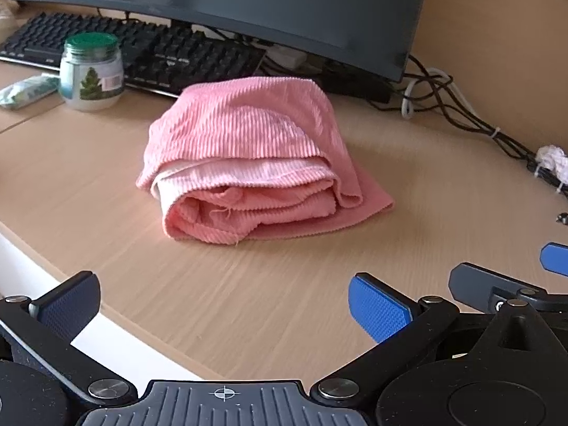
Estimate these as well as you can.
### Is the loosely pink cloth's width under 0.1 metres?
no

